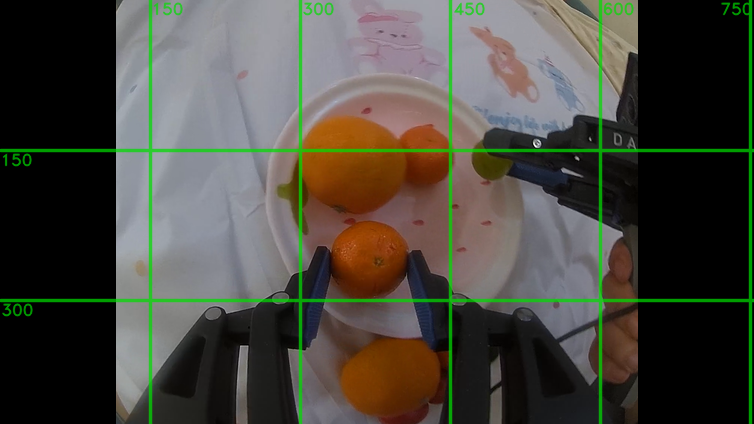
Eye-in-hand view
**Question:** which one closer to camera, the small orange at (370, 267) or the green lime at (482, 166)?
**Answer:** The small orange

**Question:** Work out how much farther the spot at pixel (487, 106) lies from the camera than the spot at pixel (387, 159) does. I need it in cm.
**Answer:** 8.6 cm

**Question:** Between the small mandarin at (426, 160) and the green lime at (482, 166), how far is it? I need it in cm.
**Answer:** 4.0 cm

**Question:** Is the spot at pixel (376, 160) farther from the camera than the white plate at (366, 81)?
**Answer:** No

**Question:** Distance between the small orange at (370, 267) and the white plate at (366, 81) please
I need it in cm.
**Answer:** 14.2 cm

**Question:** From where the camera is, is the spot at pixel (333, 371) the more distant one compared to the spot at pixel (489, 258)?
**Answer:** No

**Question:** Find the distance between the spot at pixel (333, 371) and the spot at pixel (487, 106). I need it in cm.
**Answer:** 27.7 cm

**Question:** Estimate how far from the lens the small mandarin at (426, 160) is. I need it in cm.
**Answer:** 15.5 cm

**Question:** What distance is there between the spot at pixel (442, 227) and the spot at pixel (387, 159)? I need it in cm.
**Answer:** 8.2 cm

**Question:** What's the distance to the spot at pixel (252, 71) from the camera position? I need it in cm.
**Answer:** 14.9 cm

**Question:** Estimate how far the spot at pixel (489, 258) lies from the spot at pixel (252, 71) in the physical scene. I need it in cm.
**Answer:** 25.0 cm

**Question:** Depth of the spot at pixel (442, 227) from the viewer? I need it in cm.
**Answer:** 17.9 cm

